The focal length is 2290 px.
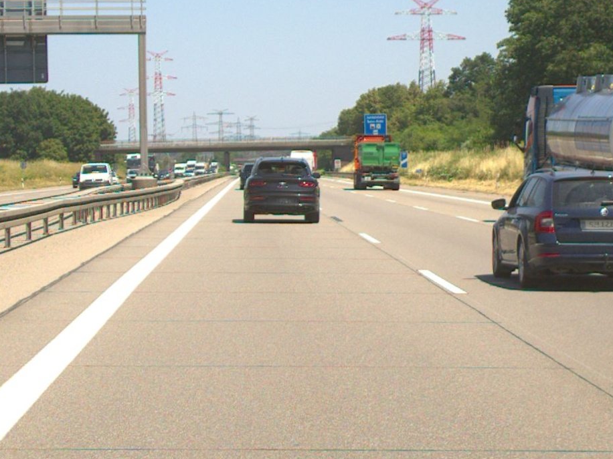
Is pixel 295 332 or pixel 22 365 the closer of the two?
pixel 22 365

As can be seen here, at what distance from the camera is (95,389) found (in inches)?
611

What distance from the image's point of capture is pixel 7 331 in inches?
815

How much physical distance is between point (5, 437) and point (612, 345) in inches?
318

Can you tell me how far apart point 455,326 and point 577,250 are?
480 cm

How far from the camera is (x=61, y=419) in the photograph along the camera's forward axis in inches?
538

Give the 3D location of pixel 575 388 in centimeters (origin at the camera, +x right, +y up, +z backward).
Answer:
(185, -109, -1583)

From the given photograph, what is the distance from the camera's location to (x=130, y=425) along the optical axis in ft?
44.1

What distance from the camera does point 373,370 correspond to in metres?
17.1

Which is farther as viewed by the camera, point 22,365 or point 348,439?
point 22,365

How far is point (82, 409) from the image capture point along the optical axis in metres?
14.3

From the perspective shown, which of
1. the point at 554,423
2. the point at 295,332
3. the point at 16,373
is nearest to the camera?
the point at 554,423

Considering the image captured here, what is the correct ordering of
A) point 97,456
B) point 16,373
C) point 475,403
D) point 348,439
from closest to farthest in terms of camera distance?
point 97,456 < point 348,439 < point 475,403 < point 16,373

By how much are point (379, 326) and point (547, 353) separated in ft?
9.37

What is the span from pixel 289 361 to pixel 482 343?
104 inches

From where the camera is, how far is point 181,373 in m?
16.7

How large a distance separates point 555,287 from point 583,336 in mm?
6278

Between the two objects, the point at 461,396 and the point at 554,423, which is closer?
the point at 554,423

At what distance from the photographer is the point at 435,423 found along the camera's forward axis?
13.7 meters

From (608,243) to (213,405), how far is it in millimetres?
12361

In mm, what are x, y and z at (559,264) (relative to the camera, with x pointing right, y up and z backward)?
(2950, -413, -26772)

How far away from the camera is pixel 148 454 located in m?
12.1

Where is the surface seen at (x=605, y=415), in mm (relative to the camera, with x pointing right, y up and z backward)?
(1844, -1139, -14194)
